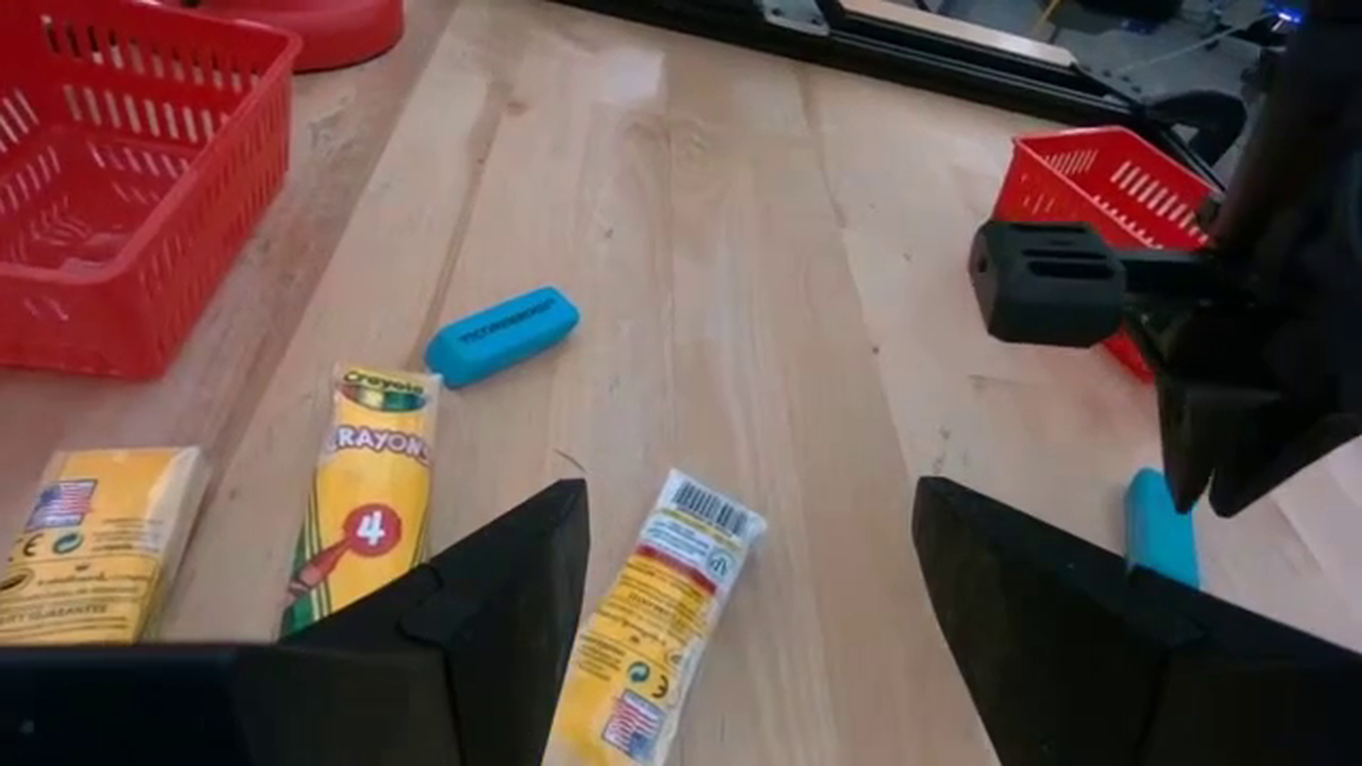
In terms of distance to the camera, between the yellow crayon packet near 96,552 and the light-blue eraser near 494,339 the larger belongs to the light-blue eraser.
The longest measurement of the light-blue eraser near 494,339 is around 5.8cm.
The width across the light-blue eraser near 494,339 works out to 2.2cm.
